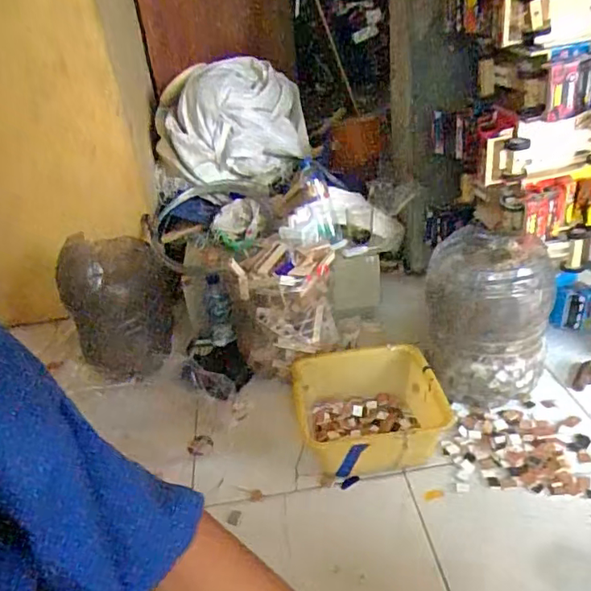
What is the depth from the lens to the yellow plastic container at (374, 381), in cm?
107.8
